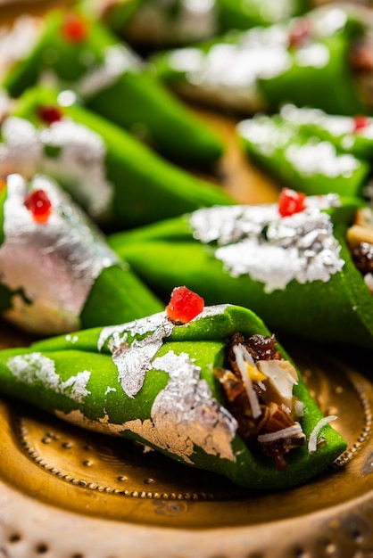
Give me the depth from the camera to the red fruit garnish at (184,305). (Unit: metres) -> 0.197 m
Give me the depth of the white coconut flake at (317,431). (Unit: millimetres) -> 192 mm
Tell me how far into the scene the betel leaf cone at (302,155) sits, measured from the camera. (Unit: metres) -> 0.278 m
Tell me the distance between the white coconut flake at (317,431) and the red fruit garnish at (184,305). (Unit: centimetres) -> 3.3 cm
